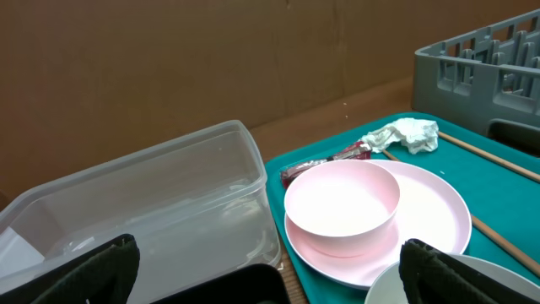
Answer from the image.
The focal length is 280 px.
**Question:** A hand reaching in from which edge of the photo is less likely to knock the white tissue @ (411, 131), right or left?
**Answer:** Left.

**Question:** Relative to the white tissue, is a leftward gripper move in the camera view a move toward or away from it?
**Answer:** Away from.

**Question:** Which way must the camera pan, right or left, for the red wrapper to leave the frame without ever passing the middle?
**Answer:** Left.

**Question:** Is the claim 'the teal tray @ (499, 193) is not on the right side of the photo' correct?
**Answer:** No.

